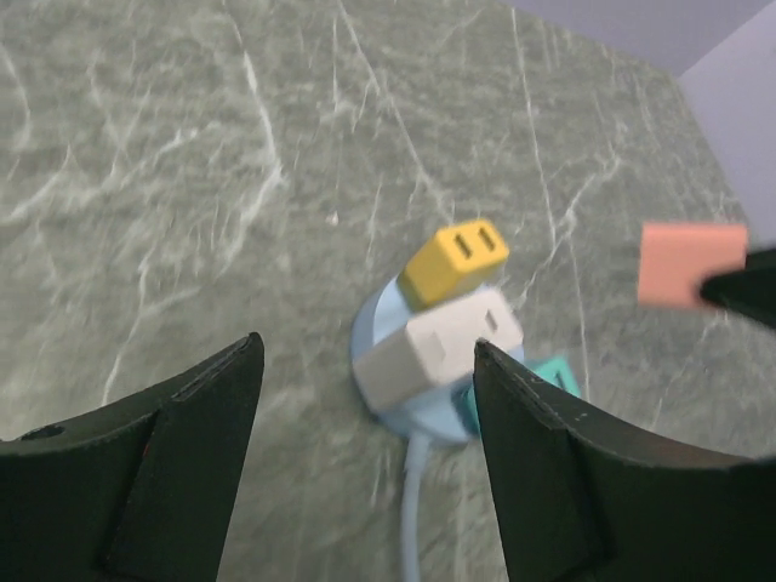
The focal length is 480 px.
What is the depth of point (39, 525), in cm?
5.5
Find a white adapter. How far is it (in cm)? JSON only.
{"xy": [427, 357], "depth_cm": 18.1}
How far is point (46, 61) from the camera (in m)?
0.244
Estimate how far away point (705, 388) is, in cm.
41.3
